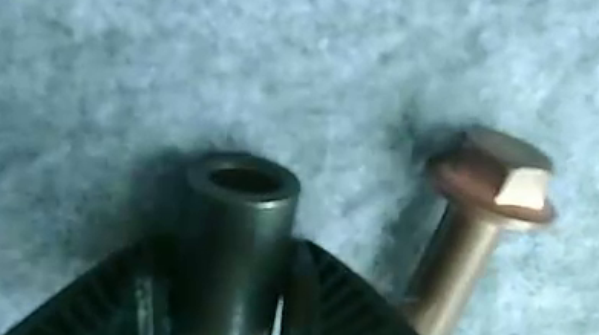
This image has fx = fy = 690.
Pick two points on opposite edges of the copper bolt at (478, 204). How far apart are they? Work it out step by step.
Actual span ≈ 3.1 cm
Endpoints: (411, 282), (531, 145)
Span in the image = √((531 - 411)² + (282 - 145)²) = 182 px
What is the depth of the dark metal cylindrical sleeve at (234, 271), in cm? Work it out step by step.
Actual span ≈ 1.7 cm
Endpoints: (173, 261), (282, 279)
Span in the image = √((282 - 173)² + (279 - 261)²) = 110 px
Distance from the camera = focal length × actual span / span in the image = 690 × 1.7 / 110 = 10.7 cm
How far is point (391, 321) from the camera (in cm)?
10.0
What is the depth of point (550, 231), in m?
0.126
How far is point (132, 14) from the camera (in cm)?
10.3
